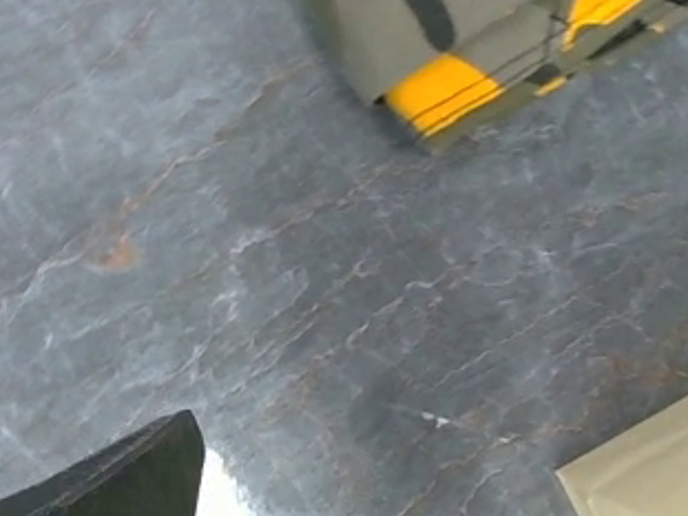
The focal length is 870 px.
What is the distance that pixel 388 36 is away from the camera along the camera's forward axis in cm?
36.8

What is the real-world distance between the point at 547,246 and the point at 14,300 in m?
0.24

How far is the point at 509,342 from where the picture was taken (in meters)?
0.40

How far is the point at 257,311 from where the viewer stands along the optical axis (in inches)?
15.67

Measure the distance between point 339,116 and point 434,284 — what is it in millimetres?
89

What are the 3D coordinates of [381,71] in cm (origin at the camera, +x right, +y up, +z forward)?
(1.7, 7.7, 37.2)

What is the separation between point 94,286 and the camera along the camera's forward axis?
1.302 feet

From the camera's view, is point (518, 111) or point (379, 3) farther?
point (518, 111)

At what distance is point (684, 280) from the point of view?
0.41 metres

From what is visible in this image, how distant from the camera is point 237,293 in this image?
15.69 inches

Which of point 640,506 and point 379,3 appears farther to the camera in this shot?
point 379,3

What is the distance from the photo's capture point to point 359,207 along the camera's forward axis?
40.4 centimetres

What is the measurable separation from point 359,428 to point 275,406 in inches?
1.54

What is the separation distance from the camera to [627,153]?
412 mm

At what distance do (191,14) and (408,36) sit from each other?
4.16 inches

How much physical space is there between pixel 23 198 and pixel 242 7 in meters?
0.13

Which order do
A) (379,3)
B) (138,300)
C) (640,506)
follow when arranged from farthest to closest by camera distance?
(138,300), (379,3), (640,506)

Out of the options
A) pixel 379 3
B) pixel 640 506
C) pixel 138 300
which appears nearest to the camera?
pixel 640 506

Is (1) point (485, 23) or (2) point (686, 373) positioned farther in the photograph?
(2) point (686, 373)

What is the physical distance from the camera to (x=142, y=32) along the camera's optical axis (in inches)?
16.12

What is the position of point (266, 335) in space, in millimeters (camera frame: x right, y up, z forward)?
(-34, -35, 397)

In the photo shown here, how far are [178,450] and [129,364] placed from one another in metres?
0.26

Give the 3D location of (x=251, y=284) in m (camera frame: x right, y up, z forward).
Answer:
(-0.041, -0.012, 0.399)
